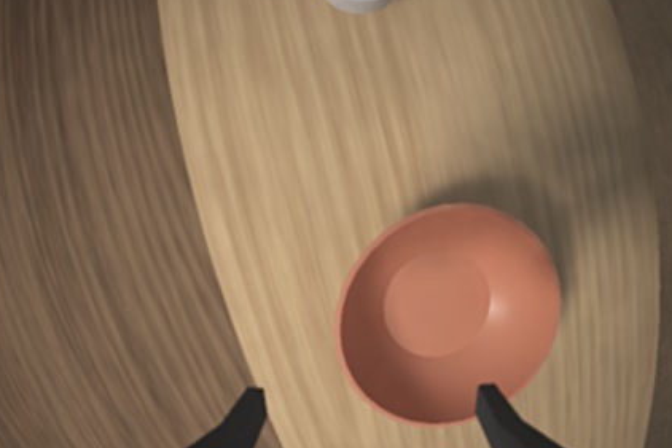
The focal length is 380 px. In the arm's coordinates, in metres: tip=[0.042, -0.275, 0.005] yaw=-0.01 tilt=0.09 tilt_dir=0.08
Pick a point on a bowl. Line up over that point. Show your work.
Bowl: at (446, 313)
Spot straight below the gripper: (355, 317)
Offset right in the image ≈ 0.058 m
Offset up in the image ≈ -0.006 m
Image right, in the arm's axes = (cos(yaw), sin(yaw)) = (cos(-0.01), sin(-0.01)) = (1.000, -0.010)
Image up, in the arm's axes = (-sin(yaw), cos(yaw)) = (0.010, 1.000)
Move = offset right · image right + offset up · image up = 0.058 · (1.000, -0.010) + (-0.006) · (0.010, 1.000) = (0.058, -0.007) m
New position = tip + move = (0.042, -0.275) + (0.058, -0.007) = (0.100, -0.282) m
Distance to move = √(0.058² + (-0.007)²) = 0.058 m
Already lined up (within 0.02 m)? 0.058 ≥ 0.02, so no
